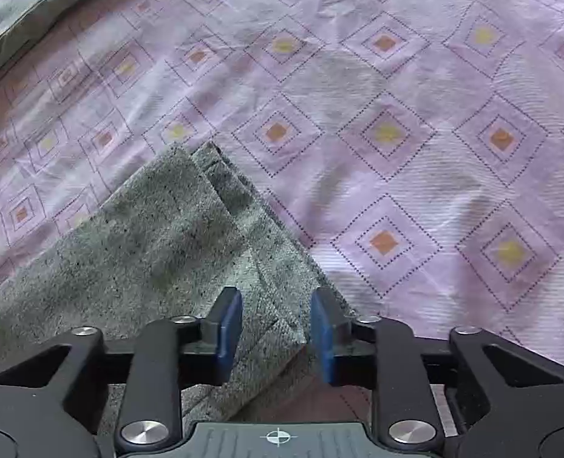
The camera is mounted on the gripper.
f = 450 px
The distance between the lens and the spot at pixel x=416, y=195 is 8.2 inches.
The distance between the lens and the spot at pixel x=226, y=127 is 9.9 inches.
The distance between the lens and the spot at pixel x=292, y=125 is 9.4 inches.
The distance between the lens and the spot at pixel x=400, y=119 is 8.7 inches.
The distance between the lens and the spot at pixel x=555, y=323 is 6.7 inches.
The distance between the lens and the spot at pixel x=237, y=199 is 8.7 inches.
